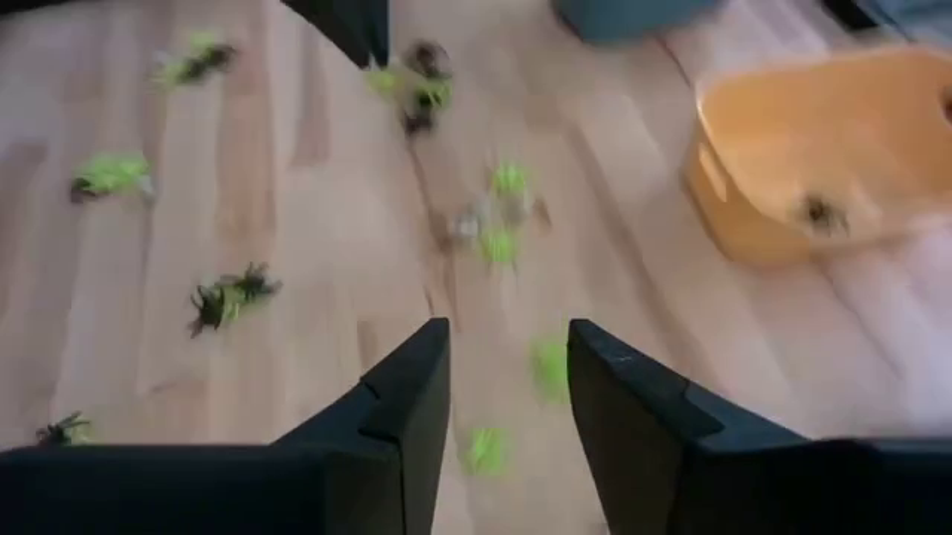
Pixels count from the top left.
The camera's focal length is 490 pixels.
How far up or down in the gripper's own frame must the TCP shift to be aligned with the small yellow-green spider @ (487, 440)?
down by 4.4 inches

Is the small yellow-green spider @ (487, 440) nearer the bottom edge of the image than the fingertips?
yes

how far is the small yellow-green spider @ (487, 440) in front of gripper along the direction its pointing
3.9 inches

